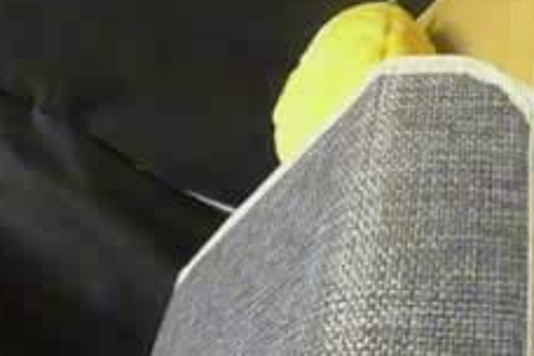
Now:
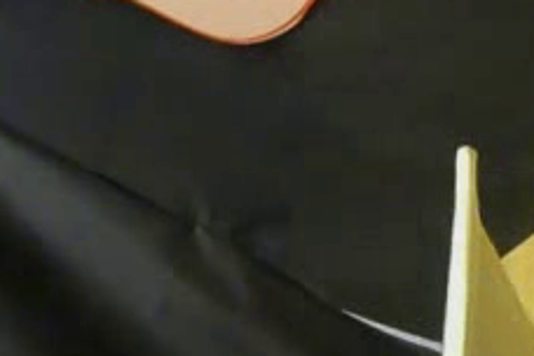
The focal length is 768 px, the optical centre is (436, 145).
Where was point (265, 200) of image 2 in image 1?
[96, 82]
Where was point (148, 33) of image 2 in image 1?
out of view
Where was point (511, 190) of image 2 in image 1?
hidden
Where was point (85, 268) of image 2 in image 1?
out of view
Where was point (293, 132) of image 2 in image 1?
[107, 13]
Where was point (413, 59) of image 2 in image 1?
out of view
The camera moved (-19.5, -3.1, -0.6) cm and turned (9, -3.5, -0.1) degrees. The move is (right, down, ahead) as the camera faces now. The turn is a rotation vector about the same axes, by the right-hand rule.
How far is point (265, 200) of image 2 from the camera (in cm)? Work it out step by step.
In image 1: (96, 82)
Lens distortion: too large to triangulate
Depth ≈ 112.8 cm
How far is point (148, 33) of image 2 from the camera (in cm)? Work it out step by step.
In image 1: out of view, so can't triangulate
Depth ≈ 92.8 cm
